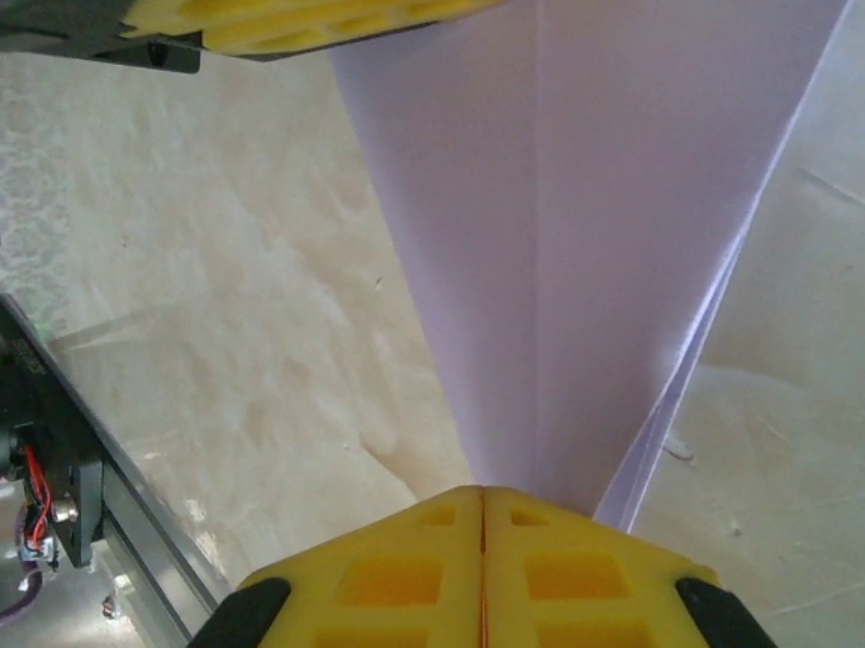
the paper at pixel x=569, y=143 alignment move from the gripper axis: right 0.013 m and up 0.053 m
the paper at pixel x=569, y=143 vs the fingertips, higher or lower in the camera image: higher
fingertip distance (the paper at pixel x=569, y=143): 0.060 m
